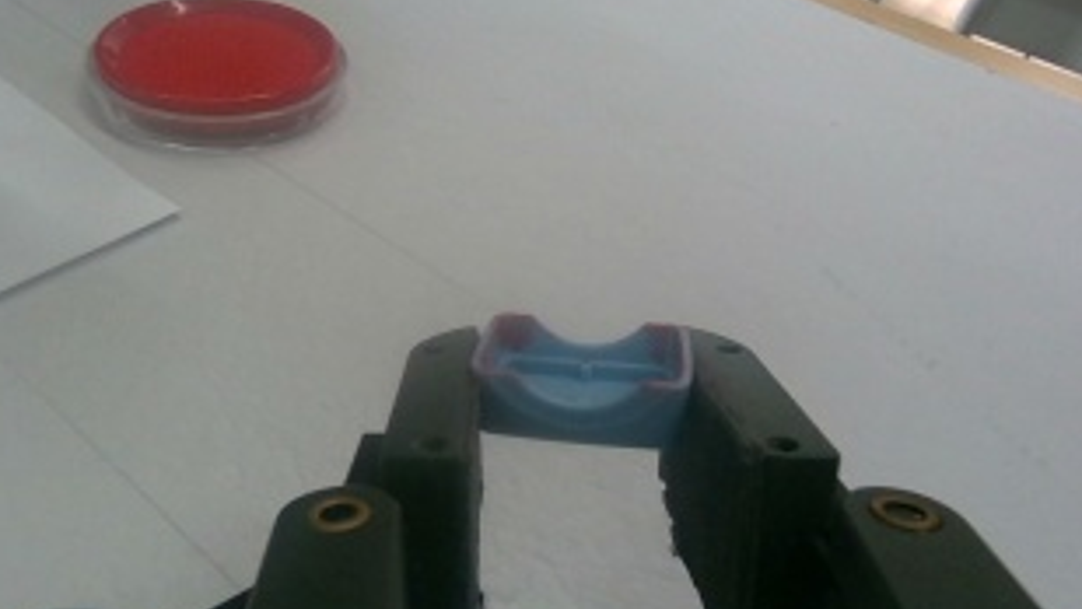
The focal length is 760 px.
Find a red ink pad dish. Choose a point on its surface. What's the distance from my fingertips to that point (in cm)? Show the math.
Where the fingertips would meet: at (566, 407), depth ≈ 11.2 cm
Red ink pad dish: at (215, 68), depth ≈ 23.7 cm
Ahead = object depth − fingertip depth = 23.7 − 11.2 = 12.5 cm
Right of the fingertips ≈ -10.0 cm
Down from the fingertips ≈ -9.7 cm
Total distance = √(ahead² + right² + down²) = √(12.5² + (-10.0)² + (-9.7)²) = 18.7 cm
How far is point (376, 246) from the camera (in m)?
0.209
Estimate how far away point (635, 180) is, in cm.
25.0
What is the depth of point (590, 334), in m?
0.196
